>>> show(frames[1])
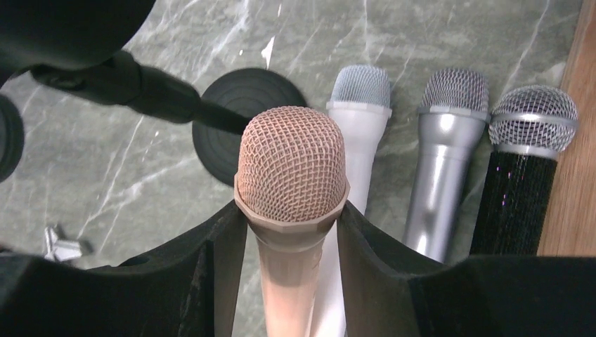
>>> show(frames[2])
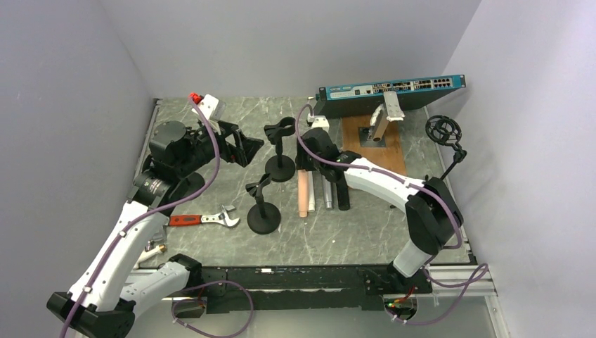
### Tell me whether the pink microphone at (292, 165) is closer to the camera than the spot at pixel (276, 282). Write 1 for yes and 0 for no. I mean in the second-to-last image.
1

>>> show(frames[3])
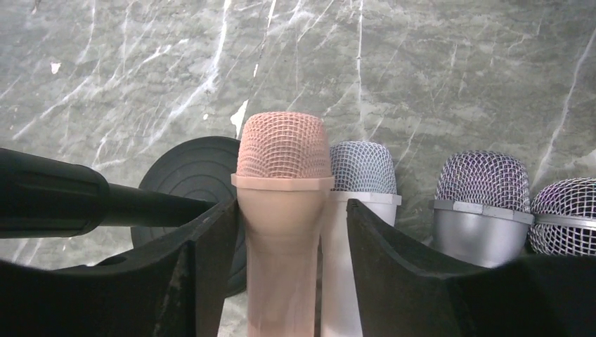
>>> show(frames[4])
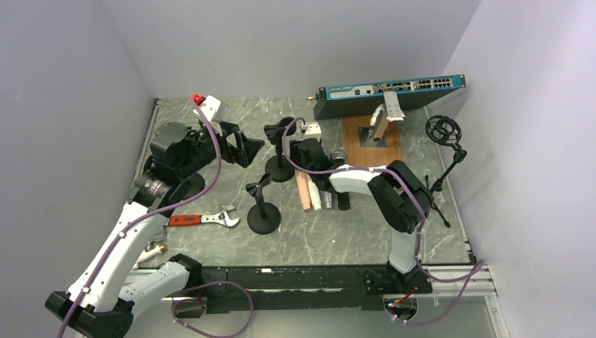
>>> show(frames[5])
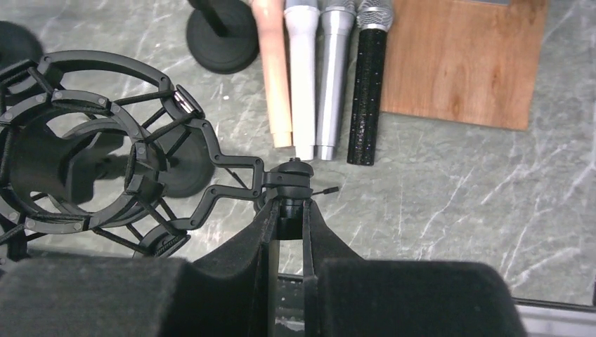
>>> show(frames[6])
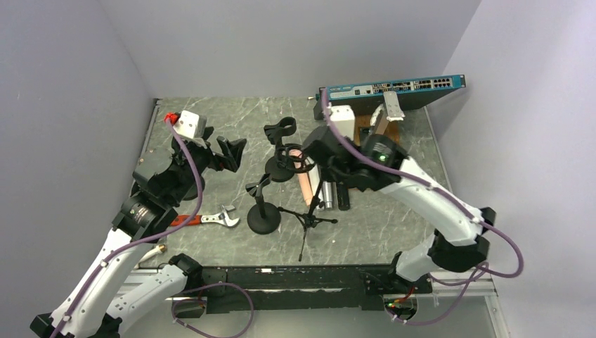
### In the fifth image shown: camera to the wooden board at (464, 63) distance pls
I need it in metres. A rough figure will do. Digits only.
0.43

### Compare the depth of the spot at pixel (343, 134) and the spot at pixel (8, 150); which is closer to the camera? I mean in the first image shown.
spot at pixel (343, 134)

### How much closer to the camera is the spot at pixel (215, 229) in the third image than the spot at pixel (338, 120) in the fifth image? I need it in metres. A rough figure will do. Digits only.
0.32

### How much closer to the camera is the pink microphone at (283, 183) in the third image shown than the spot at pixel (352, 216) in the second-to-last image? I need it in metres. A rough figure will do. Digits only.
0.33

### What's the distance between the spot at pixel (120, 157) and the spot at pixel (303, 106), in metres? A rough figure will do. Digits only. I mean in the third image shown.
0.15

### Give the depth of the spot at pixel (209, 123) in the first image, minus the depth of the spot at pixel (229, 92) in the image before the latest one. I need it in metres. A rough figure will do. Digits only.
-0.26

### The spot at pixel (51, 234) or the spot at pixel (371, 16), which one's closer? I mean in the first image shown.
spot at pixel (371, 16)

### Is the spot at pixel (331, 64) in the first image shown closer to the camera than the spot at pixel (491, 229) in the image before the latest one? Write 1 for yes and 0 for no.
1

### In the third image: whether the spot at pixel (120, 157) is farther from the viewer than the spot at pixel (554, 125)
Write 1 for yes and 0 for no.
1

